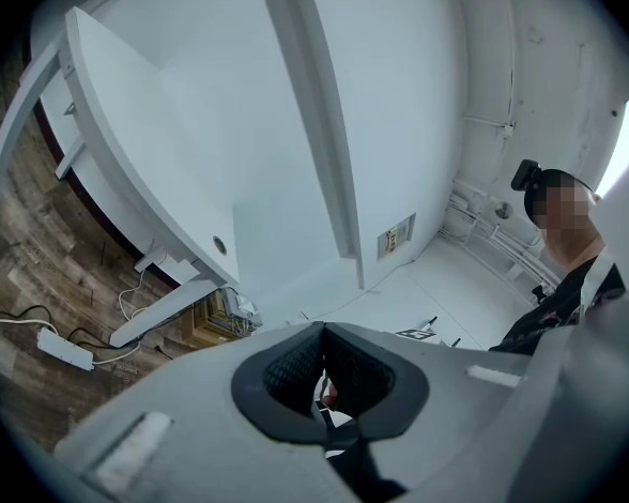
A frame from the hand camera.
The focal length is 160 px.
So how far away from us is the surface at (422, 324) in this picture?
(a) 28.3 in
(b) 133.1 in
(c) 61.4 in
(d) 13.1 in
(c)
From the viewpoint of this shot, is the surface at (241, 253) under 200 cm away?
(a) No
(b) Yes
(b)
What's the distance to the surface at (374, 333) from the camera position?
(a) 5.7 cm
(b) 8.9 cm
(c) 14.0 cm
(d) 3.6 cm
(b)
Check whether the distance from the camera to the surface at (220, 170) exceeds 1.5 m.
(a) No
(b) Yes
(a)
